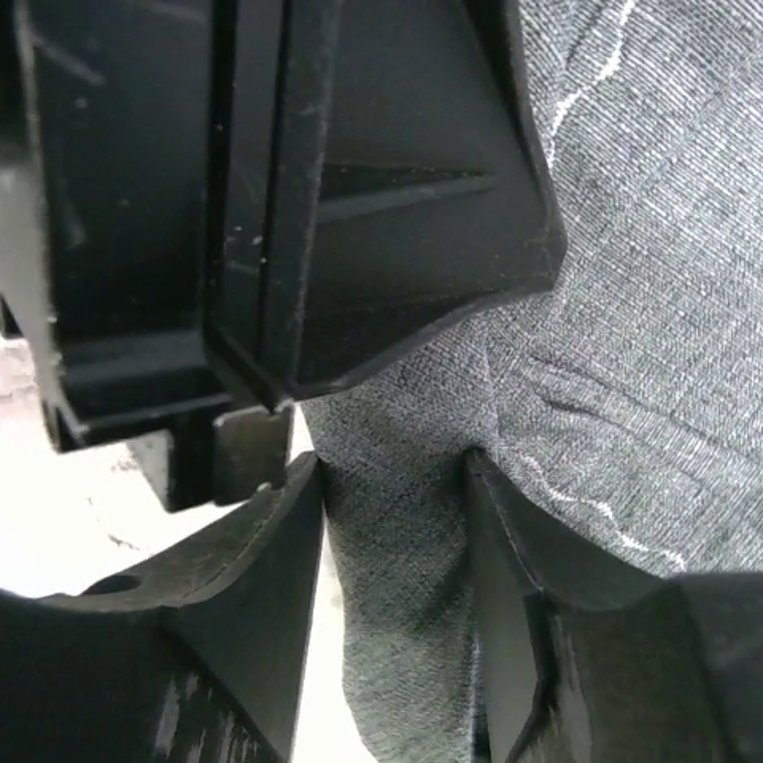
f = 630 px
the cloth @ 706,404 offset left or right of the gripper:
Right: 2.9 in
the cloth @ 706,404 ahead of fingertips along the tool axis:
0.3 in
